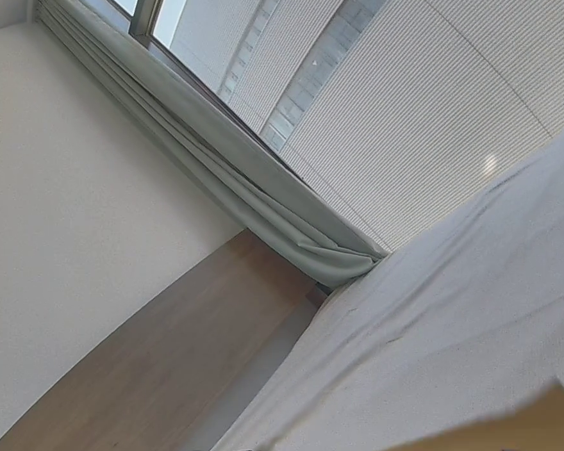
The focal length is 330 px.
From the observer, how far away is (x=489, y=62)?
0.837 metres

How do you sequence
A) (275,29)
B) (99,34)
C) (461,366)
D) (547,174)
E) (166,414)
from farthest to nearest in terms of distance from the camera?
(99,34) → (275,29) → (166,414) → (547,174) → (461,366)

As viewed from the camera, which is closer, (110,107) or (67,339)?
(67,339)

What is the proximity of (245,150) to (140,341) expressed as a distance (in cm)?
77.6

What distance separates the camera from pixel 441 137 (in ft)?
3.309

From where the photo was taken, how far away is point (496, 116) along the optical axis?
88.3 cm

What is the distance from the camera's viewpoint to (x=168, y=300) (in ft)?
3.769

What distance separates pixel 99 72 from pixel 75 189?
64.4 centimetres

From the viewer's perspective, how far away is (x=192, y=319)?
1.139 metres

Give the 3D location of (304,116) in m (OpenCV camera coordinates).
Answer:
(0.075, -0.411, 1.262)

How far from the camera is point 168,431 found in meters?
0.880

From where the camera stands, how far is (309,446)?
0.434 meters

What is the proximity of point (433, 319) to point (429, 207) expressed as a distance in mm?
753

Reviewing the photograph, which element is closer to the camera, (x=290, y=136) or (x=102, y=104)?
(x=290, y=136)

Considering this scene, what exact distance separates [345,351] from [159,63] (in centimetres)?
139.1

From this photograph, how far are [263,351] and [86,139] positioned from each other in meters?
1.215

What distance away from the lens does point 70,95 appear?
1562 mm

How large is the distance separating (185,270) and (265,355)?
450mm

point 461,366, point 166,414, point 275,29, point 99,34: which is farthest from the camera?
point 99,34

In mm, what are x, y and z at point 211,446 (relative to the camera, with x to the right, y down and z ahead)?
(-247, 667, 895)

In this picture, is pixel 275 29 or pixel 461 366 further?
pixel 275 29

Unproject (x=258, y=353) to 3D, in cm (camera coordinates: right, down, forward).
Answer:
(-9.4, 45.7, 115.2)

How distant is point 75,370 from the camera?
2.936ft
